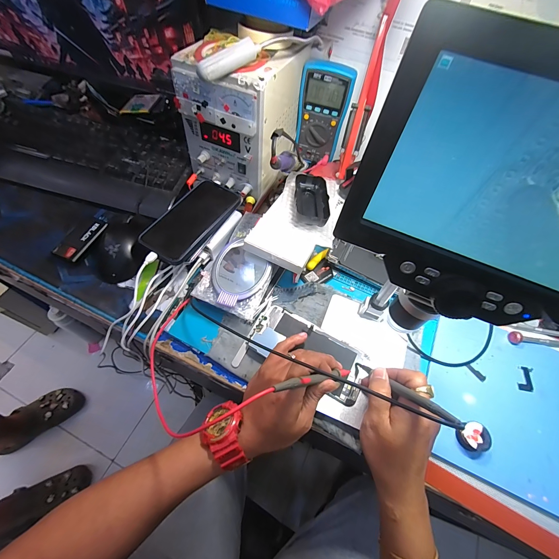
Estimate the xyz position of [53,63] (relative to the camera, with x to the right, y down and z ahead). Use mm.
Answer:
(-475, -452, 580)

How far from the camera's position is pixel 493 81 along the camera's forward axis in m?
0.123

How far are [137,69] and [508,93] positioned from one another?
25.40 inches

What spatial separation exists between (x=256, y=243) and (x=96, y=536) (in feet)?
1.180

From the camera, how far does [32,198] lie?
51.1 centimetres

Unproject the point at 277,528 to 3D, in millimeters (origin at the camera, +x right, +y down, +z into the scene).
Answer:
(-4, 492, 545)

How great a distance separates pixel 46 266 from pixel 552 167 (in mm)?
592

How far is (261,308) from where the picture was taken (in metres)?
0.411

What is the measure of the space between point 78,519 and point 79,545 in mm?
21

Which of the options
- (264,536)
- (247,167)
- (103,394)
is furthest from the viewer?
(103,394)

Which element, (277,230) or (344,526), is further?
(344,526)

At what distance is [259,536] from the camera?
529 mm

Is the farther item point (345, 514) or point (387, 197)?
point (345, 514)

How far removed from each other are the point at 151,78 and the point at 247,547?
36.02 inches

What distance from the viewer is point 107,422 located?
3.508 ft

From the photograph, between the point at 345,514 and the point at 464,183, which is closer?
the point at 464,183

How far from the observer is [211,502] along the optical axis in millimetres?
469

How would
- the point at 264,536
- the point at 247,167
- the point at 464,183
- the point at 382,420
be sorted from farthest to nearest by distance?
1. the point at 264,536
2. the point at 247,167
3. the point at 382,420
4. the point at 464,183

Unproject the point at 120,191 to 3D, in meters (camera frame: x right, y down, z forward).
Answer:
(-0.284, -0.157, 0.495)

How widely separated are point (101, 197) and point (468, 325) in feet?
2.124

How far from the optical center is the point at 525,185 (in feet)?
0.456

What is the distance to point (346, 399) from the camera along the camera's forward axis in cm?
34.7

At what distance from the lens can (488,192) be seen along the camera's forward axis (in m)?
0.147
